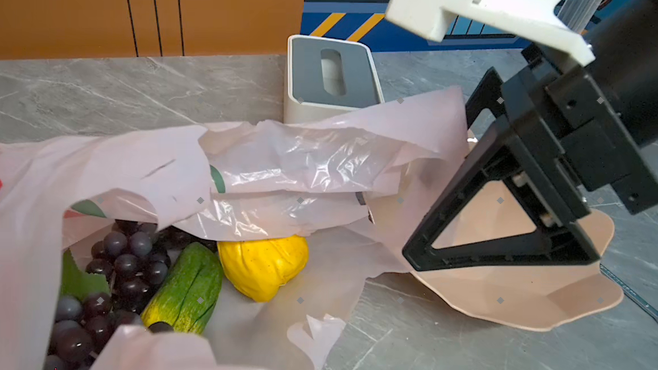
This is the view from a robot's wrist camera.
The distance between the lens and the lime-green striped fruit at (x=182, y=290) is 28.6 cm.
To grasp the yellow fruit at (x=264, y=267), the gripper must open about 6.6 cm.
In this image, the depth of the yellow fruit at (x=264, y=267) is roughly 29.8 cm.
